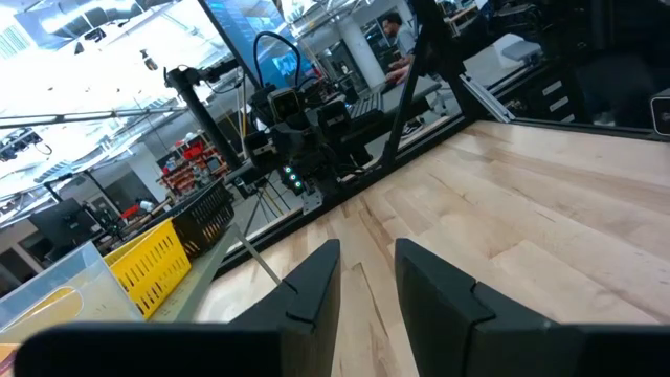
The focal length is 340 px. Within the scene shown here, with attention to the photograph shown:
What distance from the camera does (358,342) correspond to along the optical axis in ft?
1.191

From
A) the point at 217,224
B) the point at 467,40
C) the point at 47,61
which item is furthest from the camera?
the point at 47,61

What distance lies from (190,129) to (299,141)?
176.06 inches

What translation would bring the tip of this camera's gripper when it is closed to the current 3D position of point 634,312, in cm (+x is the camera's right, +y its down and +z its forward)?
(19.9, 6.6, 12.7)

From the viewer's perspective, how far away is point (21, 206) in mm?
4215

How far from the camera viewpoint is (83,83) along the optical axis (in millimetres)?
4019

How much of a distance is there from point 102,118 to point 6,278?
2149 mm

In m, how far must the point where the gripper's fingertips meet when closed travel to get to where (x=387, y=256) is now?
0.385

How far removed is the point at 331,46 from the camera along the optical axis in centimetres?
434.0

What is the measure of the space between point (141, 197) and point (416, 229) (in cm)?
486.6

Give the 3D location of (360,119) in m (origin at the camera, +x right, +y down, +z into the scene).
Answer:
(0.073, -0.235, 1.114)

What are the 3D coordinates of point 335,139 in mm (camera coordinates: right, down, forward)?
(-5, -94, 615)

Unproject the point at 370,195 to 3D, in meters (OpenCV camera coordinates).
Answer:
(0.069, 0.008, 0.734)

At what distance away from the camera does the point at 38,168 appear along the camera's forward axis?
421.2 centimetres

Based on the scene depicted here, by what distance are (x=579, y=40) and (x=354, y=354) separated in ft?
2.684

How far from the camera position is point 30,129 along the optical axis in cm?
409.2

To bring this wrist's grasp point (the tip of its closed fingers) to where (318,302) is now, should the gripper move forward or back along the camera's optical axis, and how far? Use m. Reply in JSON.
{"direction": "back", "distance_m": 0.045}

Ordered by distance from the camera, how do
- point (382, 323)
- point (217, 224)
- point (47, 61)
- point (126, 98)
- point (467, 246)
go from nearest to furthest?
1. point (382, 323)
2. point (467, 246)
3. point (217, 224)
4. point (47, 61)
5. point (126, 98)

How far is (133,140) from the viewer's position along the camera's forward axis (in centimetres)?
439.7

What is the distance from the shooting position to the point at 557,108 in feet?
2.530

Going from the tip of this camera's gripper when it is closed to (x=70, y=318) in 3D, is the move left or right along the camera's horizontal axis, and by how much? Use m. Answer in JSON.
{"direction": "left", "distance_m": 0.180}

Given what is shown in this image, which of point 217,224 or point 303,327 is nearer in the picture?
point 303,327

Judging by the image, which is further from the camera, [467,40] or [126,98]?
[126,98]

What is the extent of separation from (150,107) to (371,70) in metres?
2.900

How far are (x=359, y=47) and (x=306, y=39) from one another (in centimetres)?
69.0

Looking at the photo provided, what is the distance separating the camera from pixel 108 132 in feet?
14.156

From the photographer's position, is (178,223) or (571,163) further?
(571,163)
